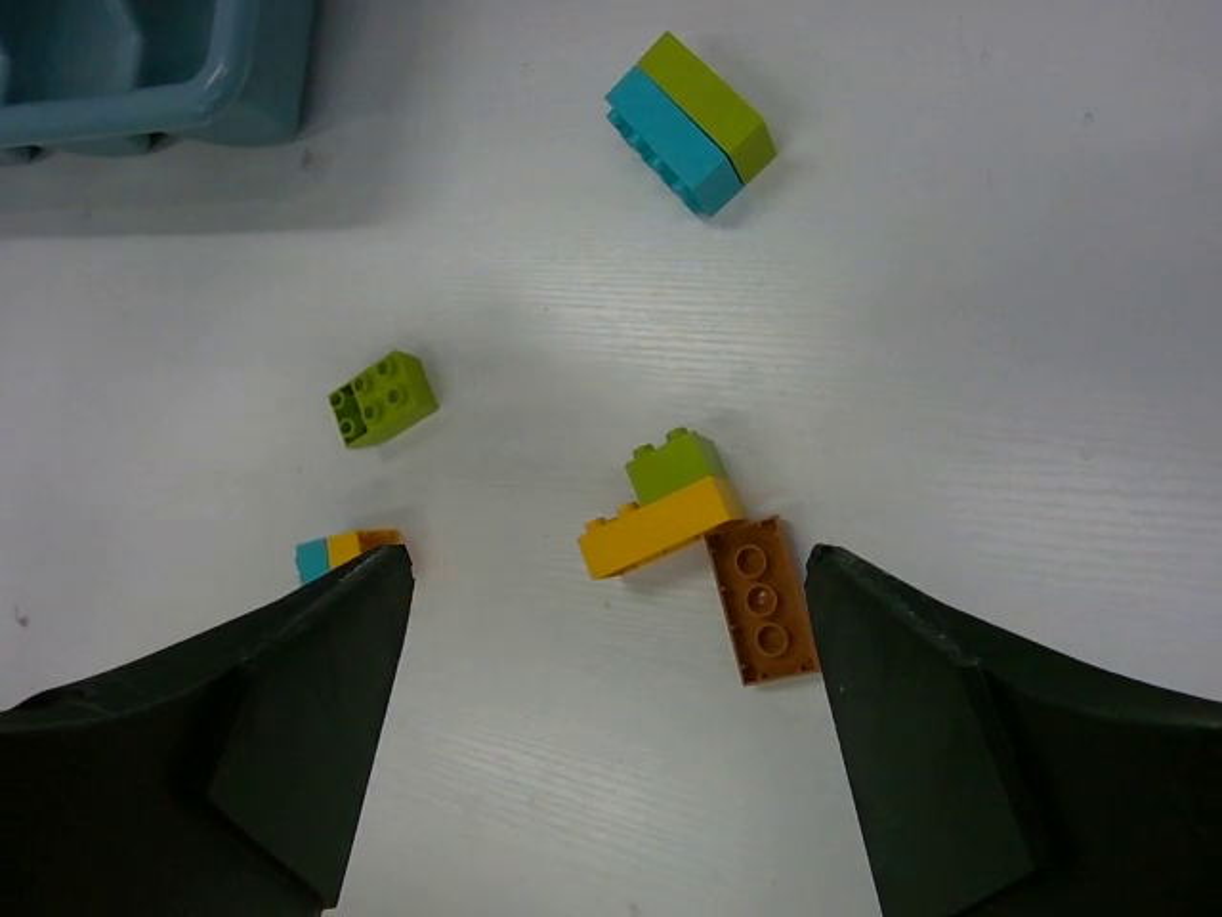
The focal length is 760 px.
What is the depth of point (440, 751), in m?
0.362
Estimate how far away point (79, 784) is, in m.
0.059
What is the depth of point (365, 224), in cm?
40.9
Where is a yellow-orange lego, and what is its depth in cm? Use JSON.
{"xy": [646, 533], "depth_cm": 30.1}
